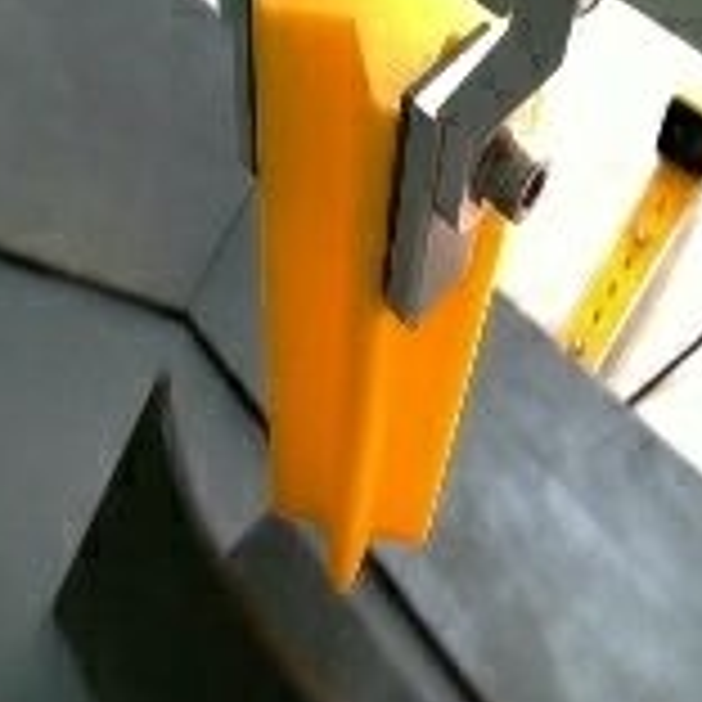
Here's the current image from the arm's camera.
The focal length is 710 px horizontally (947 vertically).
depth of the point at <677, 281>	59.1 centimeters
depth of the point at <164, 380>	22.2 centimeters
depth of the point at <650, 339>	59.5 centimeters
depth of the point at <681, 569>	43.3 centimeters
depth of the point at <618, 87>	62.0 centimeters
